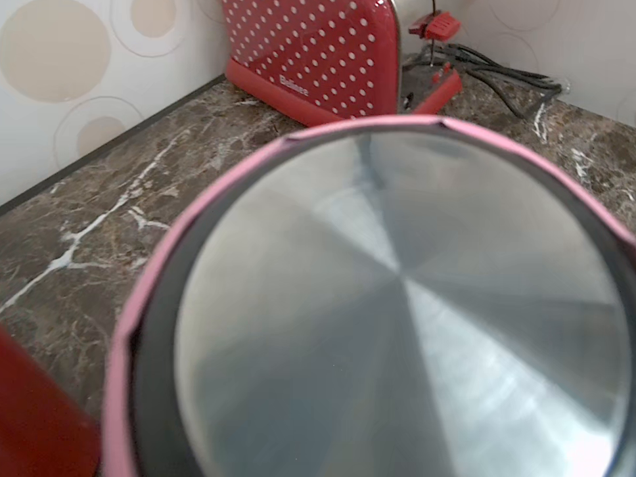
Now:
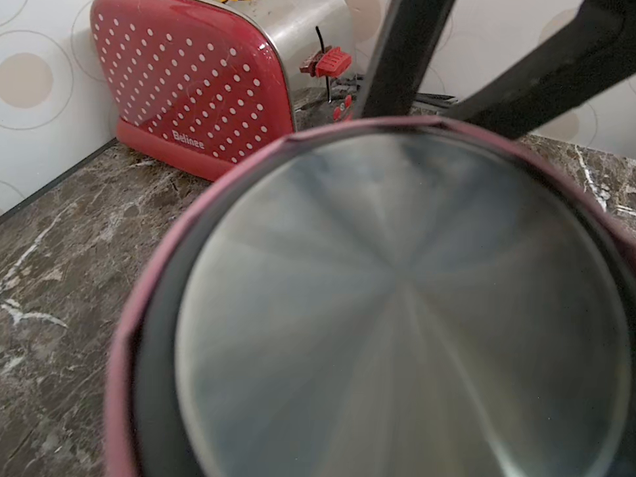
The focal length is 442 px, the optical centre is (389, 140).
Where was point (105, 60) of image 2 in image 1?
[226, 1]
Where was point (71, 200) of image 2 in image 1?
[184, 127]
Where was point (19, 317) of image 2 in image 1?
[143, 223]
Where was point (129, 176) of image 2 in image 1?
[234, 112]
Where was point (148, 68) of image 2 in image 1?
[266, 12]
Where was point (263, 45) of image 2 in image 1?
[382, 1]
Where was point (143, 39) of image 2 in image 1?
out of view
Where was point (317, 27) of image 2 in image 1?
out of view
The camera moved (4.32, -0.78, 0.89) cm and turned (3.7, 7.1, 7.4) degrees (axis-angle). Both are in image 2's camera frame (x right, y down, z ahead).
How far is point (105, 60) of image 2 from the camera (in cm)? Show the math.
Match in image 1: (226, 1)
Lens distortion: small, but non-square pixels can throw off triangulation
Estimated depth ≈ 48.0 cm
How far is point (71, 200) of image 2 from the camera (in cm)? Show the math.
Match in image 1: (184, 127)
Lens distortion: small
Without the rotation = (184, 127) rotated by (-3.7, -7.1, -7.4) degrees = (115, 188)
Shift in x = 115 - 71 = 44 px
Pixels from centre = 115 - 389 = -274 px
Depth = (focal length × move right - pixels from centre × move ahead) / shift = (442 × 4.32 - (-274) × 0.89) / 44 = (1909.44 - (-243.86)) / 44 = 2153.3 / 44 = 48.9 cm
